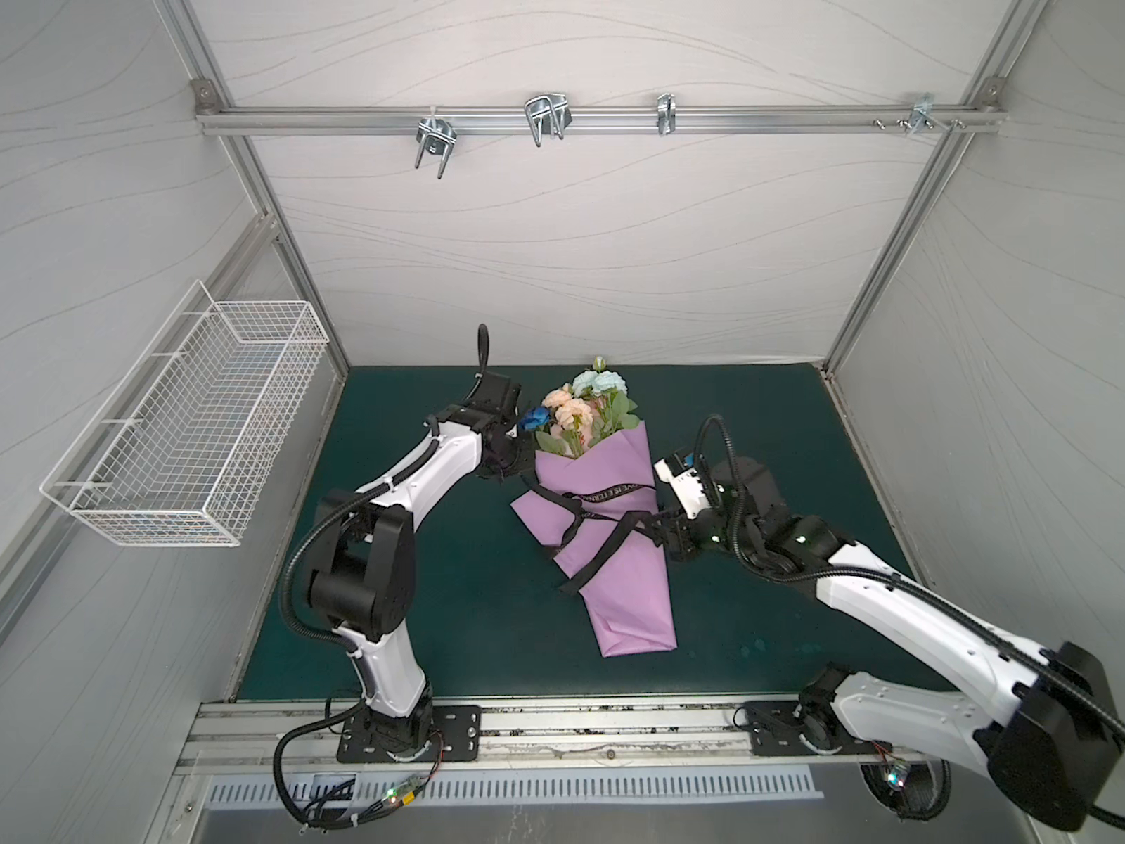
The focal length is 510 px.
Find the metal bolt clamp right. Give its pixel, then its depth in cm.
(921, 110), 78.3 cm
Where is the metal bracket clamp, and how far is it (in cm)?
(666, 117), 80.1 cm
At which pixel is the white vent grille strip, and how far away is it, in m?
(437, 789), 0.712 m
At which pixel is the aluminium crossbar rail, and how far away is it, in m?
(214, 120), 0.789 m
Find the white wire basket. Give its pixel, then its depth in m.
(218, 417), 0.727 m
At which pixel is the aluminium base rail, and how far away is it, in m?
(581, 731), 0.765 m
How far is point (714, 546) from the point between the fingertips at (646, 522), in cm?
13.5
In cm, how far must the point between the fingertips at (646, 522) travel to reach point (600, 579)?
14.0
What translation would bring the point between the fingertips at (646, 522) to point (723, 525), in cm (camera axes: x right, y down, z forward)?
8.0, -2.2, -12.8
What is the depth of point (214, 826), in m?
0.695
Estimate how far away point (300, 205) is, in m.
0.946
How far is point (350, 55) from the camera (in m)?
0.777
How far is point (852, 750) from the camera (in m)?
0.738
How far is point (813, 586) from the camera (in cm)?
55.5
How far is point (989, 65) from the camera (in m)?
0.783
